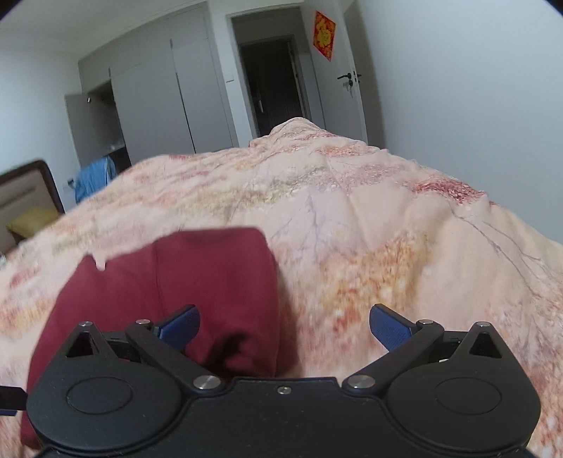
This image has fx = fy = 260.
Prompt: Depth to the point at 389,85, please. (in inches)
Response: Approx. 73.1 inches.

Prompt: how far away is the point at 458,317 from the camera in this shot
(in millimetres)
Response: Approx. 159 millimetres.

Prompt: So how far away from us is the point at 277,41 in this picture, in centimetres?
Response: Approx. 329.9 centimetres.

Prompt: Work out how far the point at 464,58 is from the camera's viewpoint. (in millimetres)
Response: Approx. 954 millimetres.

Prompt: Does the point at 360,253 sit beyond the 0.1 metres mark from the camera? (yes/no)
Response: Yes.

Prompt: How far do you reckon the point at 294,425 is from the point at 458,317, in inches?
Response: Approx. 6.8 inches.

